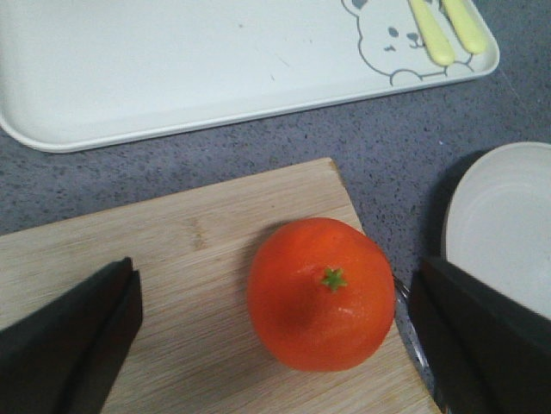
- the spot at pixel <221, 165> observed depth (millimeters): 262
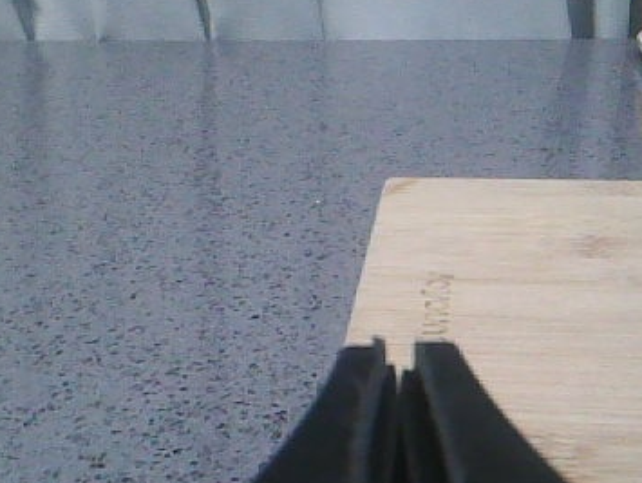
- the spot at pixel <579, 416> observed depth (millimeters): 226
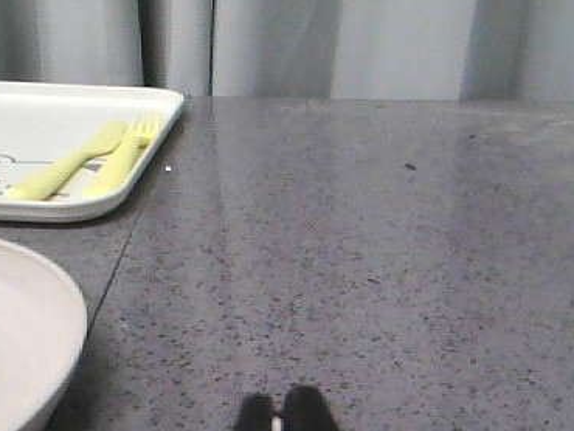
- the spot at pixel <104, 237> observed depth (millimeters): 404
